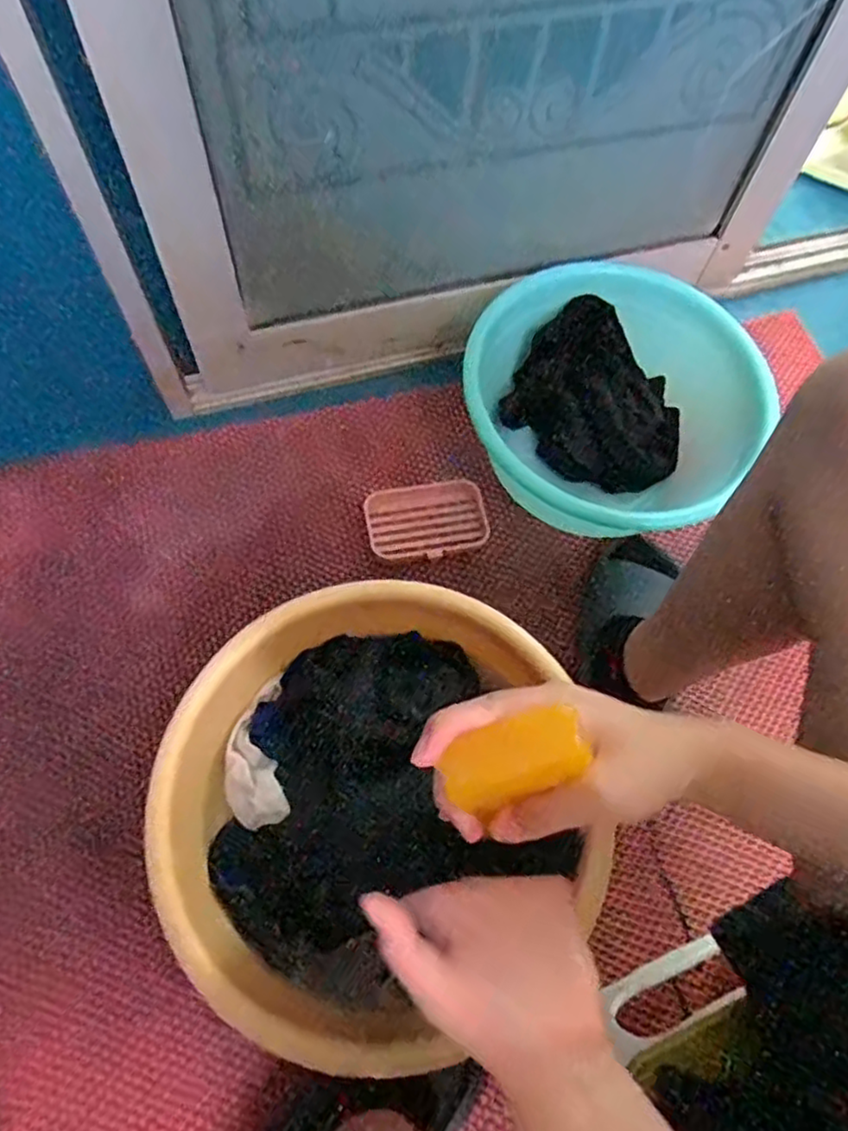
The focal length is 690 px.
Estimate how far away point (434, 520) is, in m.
0.779
